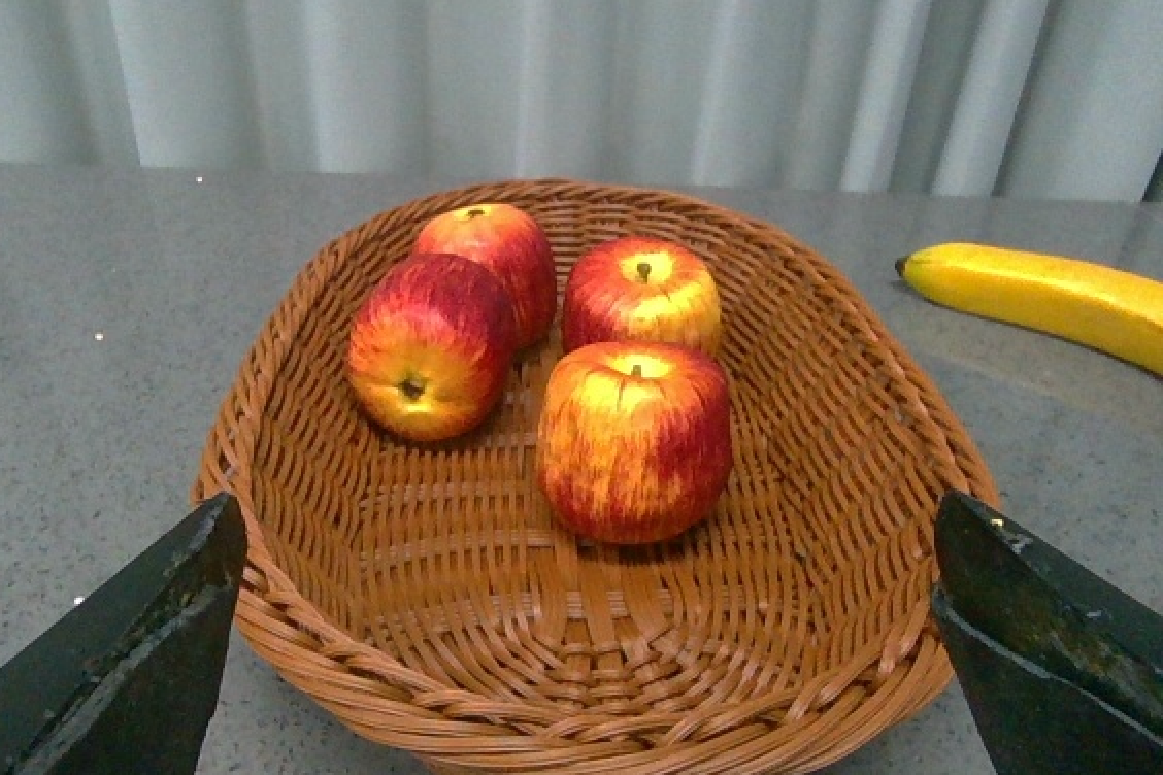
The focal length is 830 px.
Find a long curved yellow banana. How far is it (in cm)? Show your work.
Location: (1095, 306)
Edges: (1026, 327), (1049, 256)
Apparent span = √((1049 − 1026)² + (327 − 256)²) = 75 px
True span ≈ 4.1 cm
Distance from the camera = focal length × true span ÷ apparent span = 830 × 4.1 ÷ 75 = 45.4 cm
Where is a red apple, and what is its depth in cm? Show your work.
Location: (634, 446)
Edges: (635, 343), (635, 543)
Apparent span = 543 − 343 = 200 px
True span ≈ 6.6 cm
Distance from the camera = focal length × true span ÷ apparent span = 830 × 6.6 ÷ 200 = 27.4 cm
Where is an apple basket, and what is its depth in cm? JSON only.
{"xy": [566, 672], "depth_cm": 24.5}
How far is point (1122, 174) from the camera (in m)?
0.630
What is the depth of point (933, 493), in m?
0.244
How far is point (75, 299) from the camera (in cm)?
47.2
